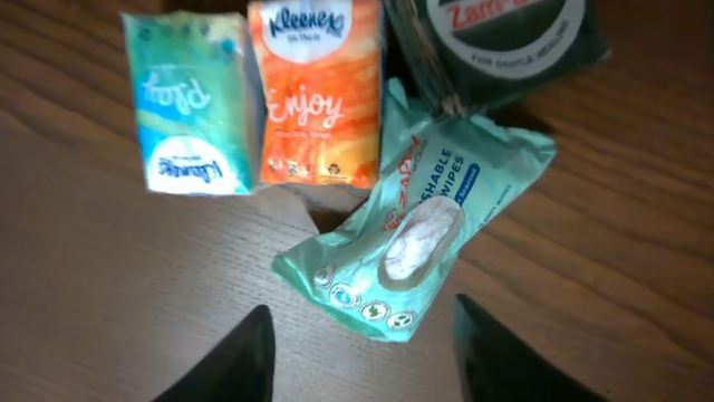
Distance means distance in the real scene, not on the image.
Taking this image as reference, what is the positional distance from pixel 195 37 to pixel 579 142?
0.171 metres

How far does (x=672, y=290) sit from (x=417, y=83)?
0.546 ft

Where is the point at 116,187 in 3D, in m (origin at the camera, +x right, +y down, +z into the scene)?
(-0.128, -0.007, 0.193)

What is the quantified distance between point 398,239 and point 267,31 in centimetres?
9.6

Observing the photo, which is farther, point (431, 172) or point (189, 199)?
point (189, 199)

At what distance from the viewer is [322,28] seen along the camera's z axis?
135 millimetres

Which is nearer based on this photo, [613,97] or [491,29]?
[491,29]

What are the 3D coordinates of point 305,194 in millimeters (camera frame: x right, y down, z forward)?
(-25, -2, 184)

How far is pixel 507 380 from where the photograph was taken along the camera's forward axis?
0.196 ft

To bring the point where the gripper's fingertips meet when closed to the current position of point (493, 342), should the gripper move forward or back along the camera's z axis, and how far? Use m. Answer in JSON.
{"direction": "back", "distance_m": 0.026}

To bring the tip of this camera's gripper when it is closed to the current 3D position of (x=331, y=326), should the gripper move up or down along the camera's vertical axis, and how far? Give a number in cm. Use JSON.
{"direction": "down", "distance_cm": 3.6}

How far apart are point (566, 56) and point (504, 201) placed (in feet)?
0.188

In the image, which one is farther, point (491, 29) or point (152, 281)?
point (152, 281)

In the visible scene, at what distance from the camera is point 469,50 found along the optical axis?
0.122 meters

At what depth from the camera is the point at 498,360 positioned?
63 mm

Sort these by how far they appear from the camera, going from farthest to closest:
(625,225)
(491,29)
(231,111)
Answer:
(625,225)
(231,111)
(491,29)

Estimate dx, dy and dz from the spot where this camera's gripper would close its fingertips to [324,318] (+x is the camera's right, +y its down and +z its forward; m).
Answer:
(-0.016, 0.032, 0.107)

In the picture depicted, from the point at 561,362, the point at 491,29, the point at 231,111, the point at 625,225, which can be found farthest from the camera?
the point at 561,362

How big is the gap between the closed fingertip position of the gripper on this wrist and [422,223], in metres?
0.062

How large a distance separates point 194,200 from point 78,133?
0.227 feet

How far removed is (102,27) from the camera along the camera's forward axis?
172 millimetres

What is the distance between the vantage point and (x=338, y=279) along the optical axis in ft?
0.506

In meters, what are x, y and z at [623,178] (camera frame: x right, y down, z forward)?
(0.126, -0.010, 0.167)

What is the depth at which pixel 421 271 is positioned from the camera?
149 millimetres

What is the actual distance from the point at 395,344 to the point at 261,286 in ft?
0.267

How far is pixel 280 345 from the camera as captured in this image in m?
0.209

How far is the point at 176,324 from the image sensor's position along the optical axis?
0.212 m
